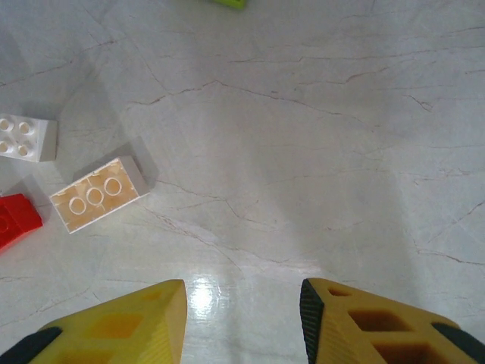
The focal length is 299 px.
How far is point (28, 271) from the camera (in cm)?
25.5
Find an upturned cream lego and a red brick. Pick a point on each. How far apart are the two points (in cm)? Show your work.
Upturned cream lego: pixel (99, 193), depth ≈ 21.3 cm
Red brick: pixel (15, 220), depth ≈ 22.3 cm
Gap in the image plane ≈ 7.2 cm
Depth gap = 22.3 − 21.3 = 1.0 cm
Distance = √(gap in the image plane² + depth gap²) = √(7.2² + 1.0²) = 7.3 cm
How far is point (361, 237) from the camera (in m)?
0.216
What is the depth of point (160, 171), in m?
0.227
